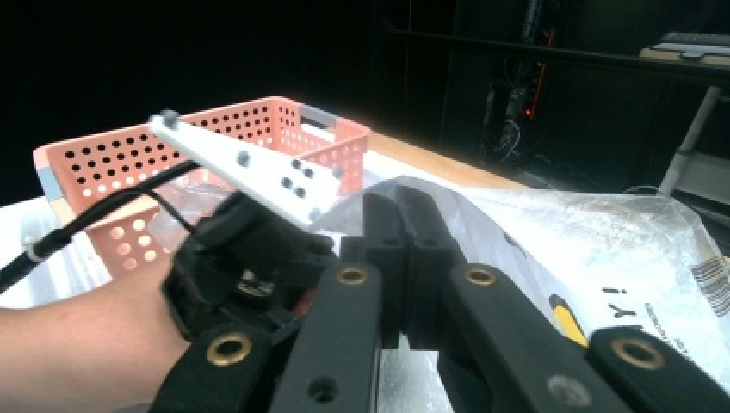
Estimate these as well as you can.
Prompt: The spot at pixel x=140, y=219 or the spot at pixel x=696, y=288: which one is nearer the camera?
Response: The spot at pixel x=696, y=288.

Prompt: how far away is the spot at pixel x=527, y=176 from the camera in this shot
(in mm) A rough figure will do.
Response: 1915 millimetres.

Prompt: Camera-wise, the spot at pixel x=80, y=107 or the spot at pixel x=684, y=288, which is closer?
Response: The spot at pixel x=684, y=288.

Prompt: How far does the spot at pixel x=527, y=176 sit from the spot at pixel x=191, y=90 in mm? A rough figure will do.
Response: 1605 millimetres.

